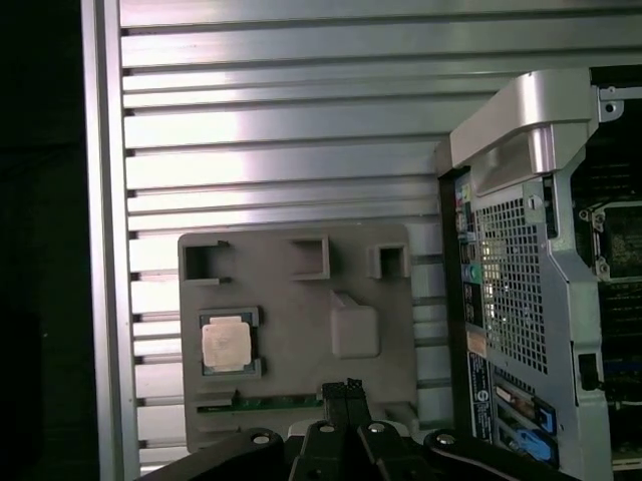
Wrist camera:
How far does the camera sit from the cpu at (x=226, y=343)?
Approximately 35.7 cm.
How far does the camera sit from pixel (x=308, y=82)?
Approximately 38.8 cm.
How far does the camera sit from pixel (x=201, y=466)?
Approximately 9.1 cm.
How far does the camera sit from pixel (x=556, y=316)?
Approximately 22.6 cm.
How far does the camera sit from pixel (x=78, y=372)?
Approximately 119.3 cm.
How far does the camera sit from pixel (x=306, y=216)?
Approximately 38.4 cm.
